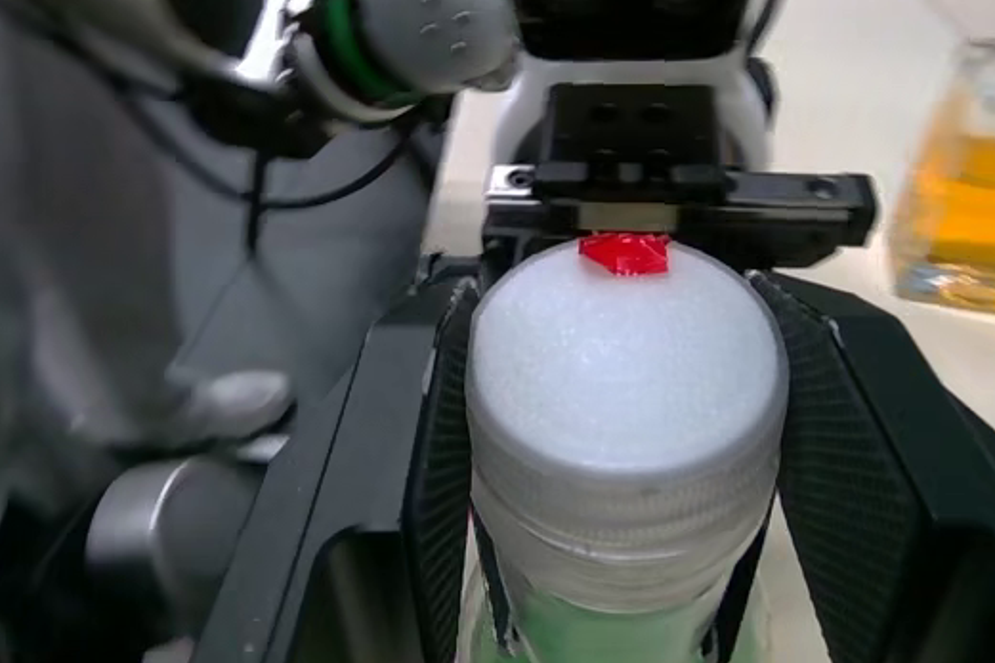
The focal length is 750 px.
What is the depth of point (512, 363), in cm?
8.2
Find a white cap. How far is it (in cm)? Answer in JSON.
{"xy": [629, 396], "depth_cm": 7.8}
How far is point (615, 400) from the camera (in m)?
0.078
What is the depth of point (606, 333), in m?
0.084
